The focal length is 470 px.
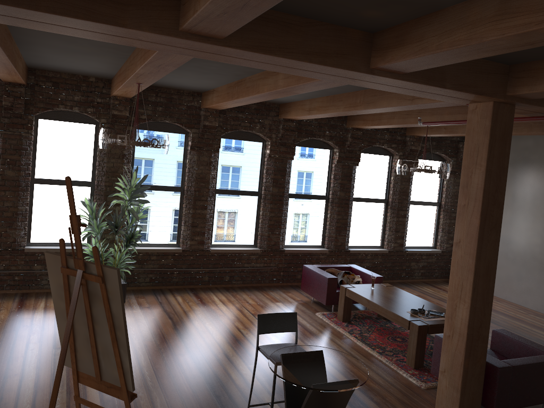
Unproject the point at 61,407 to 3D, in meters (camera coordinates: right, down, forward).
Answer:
(-1.87, 2.01, 4.19)

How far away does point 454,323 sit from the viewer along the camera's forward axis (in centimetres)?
455

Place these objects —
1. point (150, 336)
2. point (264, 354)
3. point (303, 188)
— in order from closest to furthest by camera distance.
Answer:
point (264, 354) < point (150, 336) < point (303, 188)

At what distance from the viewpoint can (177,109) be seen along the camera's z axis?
787cm

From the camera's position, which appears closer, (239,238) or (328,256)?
(239,238)

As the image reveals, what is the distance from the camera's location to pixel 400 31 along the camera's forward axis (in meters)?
3.28

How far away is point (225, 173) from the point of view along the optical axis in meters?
8.55

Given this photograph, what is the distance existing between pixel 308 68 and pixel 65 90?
4.99 metres

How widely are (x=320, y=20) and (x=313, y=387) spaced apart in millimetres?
2513

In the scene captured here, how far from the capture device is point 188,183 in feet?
26.7

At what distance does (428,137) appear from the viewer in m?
10.1

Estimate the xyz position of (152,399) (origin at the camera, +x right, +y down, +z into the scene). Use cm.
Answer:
(-114, 206, 447)

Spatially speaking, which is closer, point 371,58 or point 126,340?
point 126,340

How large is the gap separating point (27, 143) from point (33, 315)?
2.54m

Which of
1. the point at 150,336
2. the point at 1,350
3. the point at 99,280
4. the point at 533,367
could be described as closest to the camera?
the point at 99,280

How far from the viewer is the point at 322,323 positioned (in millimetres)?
7014

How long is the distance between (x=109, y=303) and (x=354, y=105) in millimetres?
4311

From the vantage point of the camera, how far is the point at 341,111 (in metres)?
6.66

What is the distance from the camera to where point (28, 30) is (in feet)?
14.8

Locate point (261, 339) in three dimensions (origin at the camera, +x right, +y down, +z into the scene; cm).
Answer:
(-14, 207, 618)

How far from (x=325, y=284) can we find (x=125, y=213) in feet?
10.8

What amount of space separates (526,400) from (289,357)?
278 centimetres
